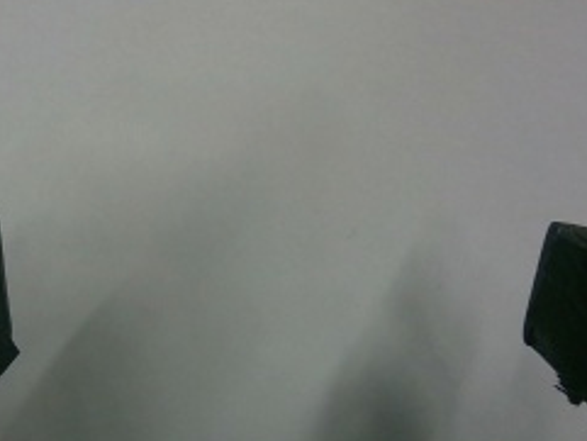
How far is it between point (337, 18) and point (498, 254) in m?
0.091

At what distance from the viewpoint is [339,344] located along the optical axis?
122 mm

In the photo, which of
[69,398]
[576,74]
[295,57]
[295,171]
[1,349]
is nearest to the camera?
[1,349]

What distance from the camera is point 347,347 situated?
0.122m

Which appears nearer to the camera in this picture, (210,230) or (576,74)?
(210,230)

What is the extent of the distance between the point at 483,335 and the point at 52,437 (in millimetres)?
99

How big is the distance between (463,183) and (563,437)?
66 mm

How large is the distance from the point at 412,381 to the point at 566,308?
0.044 m

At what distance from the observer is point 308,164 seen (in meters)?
0.145

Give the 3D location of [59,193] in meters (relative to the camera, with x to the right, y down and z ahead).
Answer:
(-0.058, -0.007, 0.124)

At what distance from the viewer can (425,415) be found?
0.119 m

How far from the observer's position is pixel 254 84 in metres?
0.156

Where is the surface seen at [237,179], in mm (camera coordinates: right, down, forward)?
(-15, -11, 138)

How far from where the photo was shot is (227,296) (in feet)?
0.398

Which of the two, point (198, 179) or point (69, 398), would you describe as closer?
point (69, 398)

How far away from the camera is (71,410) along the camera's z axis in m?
0.101

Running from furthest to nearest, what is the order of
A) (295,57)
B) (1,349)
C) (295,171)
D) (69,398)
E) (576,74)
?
1. (576,74)
2. (295,57)
3. (295,171)
4. (69,398)
5. (1,349)

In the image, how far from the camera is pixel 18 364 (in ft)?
0.337

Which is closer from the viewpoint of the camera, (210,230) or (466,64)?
(210,230)

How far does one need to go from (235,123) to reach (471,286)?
74 mm

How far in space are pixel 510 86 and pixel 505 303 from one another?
77 mm

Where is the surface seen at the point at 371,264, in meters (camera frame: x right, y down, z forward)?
(0.019, 0.011, 0.135)

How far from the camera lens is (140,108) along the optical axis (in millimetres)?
142
